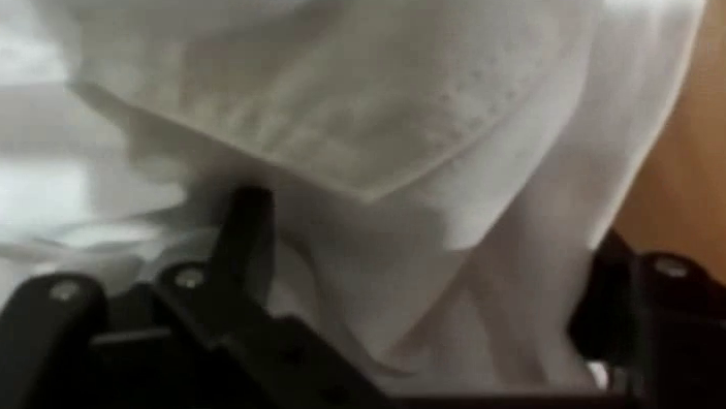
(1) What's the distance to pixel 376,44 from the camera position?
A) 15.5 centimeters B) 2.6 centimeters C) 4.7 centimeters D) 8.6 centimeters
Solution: A)
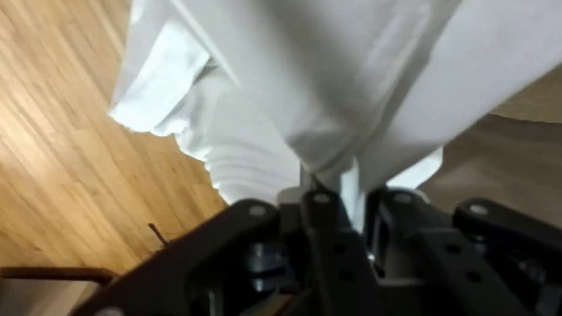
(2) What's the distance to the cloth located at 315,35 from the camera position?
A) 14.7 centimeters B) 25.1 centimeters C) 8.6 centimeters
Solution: A)
